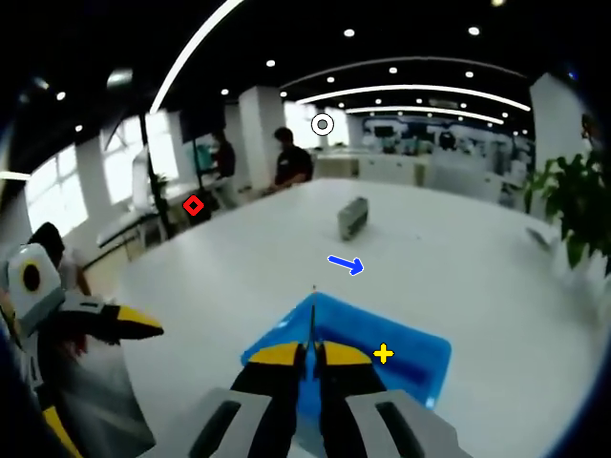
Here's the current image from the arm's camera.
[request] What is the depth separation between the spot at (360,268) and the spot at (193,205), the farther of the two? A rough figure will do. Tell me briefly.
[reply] Around 70 inches deeper.
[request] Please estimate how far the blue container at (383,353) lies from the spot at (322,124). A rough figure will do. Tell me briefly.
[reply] approx 243 inches
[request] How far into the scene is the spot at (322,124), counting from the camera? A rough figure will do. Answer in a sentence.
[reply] Its depth is about 204 inches.
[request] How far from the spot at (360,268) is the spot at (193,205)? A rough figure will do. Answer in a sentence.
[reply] The distance is about 93 inches.
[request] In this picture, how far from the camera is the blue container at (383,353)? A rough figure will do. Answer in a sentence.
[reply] I'd estimate 8 inches.
